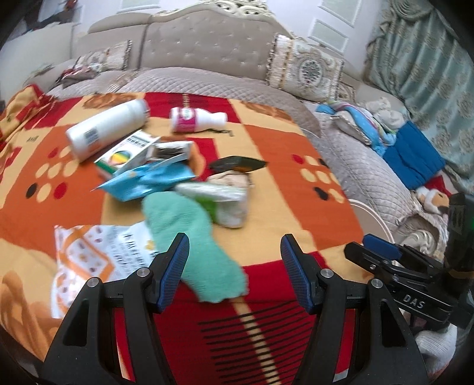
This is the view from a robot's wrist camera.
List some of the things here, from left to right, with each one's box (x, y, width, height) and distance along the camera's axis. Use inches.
1. white bottle: [66, 99, 84, 63]; 8.1 in
2. white small box: [95, 130, 65, 50]; 9.0 in
3. blue plastic packet: [97, 161, 98, 41]; 7.1 in
4. ornate beige pillow: [105, 70, 35, 23]; 37.5 in
5. green sock: [142, 192, 106, 111]; 5.4 in
6. white small box: [146, 141, 47, 22]; 6.9 in
7. white bottle: [170, 107, 58, 26]; 12.1 in
8. black snack packet: [209, 155, 58, 18]; 8.5 in
9. ornate beige pillow: [267, 35, 77, 67]; 45.3 in
10. ornate beige pillow: [332, 111, 40, 34]; 37.3 in
11. ornate beige pillow: [337, 81, 19, 24]; 55.9 in

